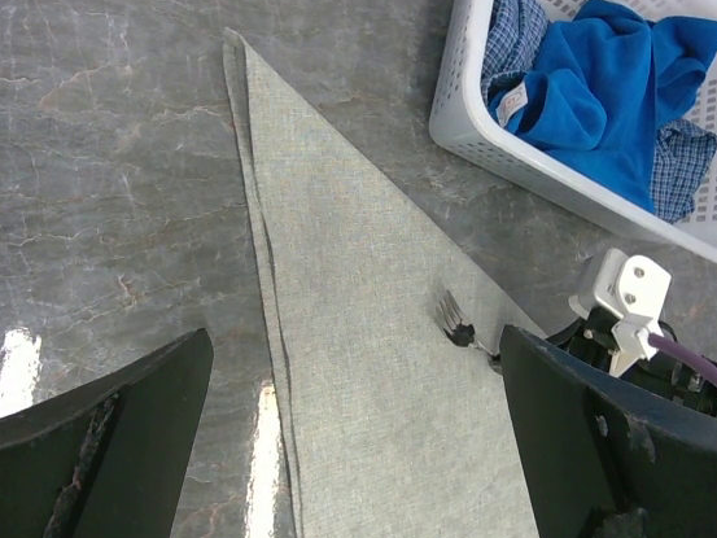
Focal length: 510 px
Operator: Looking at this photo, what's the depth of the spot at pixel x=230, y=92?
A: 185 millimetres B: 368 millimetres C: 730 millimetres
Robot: B
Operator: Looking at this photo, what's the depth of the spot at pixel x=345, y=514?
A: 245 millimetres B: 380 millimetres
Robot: B
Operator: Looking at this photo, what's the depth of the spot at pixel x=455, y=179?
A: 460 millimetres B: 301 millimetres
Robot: A
